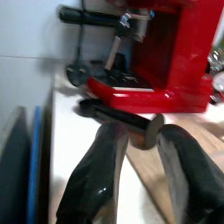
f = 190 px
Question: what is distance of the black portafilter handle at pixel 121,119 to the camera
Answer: Looks like 27 centimeters.

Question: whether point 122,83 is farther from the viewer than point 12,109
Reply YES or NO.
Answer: NO.

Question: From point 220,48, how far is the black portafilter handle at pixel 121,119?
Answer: I get 38 centimeters.

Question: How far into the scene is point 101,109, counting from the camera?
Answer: About 30 centimeters.

